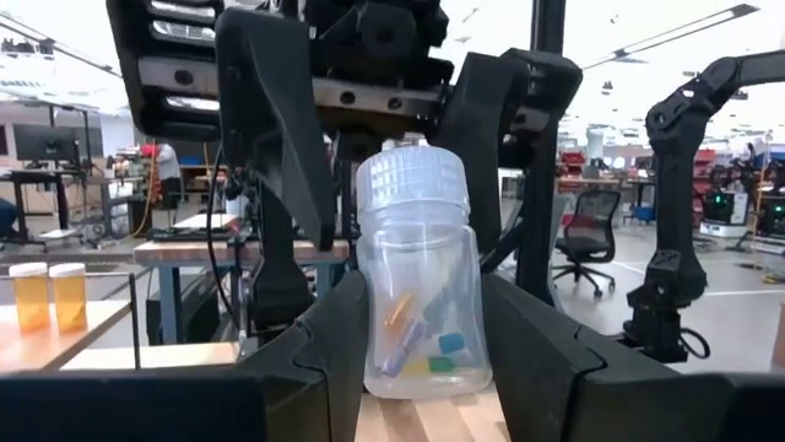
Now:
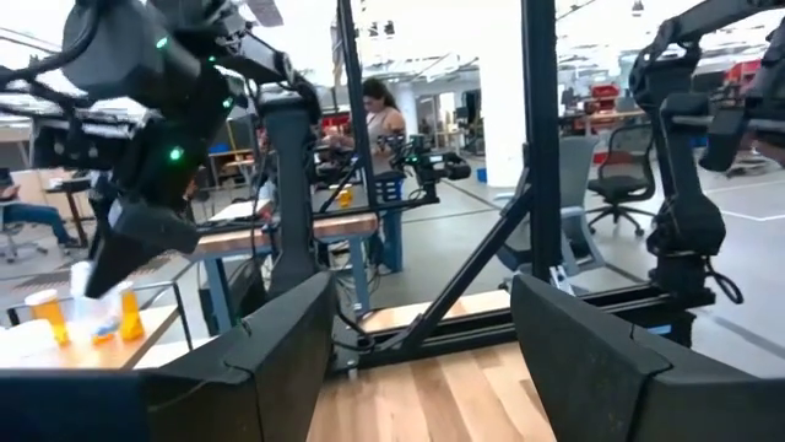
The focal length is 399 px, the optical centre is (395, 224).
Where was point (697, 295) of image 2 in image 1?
[671, 350]
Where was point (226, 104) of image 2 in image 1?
moved
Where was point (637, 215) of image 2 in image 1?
[596, 276]
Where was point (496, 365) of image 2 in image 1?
[471, 403]
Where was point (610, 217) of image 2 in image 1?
[571, 276]
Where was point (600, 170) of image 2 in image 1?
[566, 230]
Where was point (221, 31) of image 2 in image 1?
moved
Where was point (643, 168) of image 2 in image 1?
[605, 233]
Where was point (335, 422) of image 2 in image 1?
out of view
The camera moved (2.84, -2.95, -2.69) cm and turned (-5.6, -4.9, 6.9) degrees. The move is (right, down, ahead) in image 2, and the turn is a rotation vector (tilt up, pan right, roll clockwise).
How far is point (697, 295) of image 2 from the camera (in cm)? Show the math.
Same point in image 1: (671, 350)
Lens distortion: small
Without the rotation = (671, 350) rotated by (5.6, 4.9, -6.9) degrees = (729, 278)
Parallax in x = 729 - 697 = 32 px
Pixels from centre = 729 - 395 = 334 px
Depth = (focal length · move right - pixels from centre · move ahead) / parallax = (399 · 2.84 - 334 · (-2.69)) / 32 = (1133.16 - (-898.46)) / 32 = 2031.62 / 32 = 63.5 cm
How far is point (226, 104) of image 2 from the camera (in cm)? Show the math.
Same point in image 1: it moved, so can't triangulate
Estimated depth ≈ 34.3 cm
